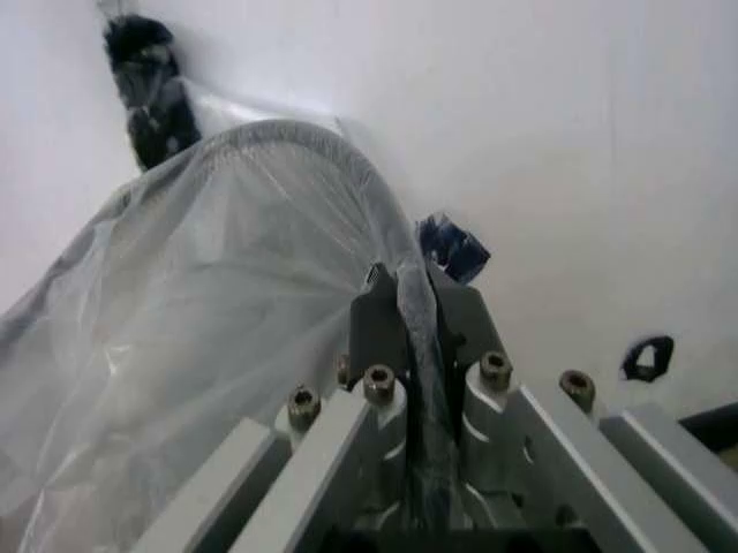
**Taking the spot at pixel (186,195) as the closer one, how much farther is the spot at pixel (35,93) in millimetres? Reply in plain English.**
By about 192 millimeters.

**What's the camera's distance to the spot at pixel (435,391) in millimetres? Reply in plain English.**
The depth is 97 millimeters.

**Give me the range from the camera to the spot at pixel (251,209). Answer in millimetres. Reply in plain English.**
170 millimeters or so.

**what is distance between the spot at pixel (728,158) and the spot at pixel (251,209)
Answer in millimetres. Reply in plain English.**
It comes to 454 millimeters.

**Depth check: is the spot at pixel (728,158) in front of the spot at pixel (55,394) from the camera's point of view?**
no

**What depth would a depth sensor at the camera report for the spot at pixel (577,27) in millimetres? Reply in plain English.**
324 millimeters, roughly.

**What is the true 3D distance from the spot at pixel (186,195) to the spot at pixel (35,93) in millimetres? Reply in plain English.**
Best guess: 329 millimeters.

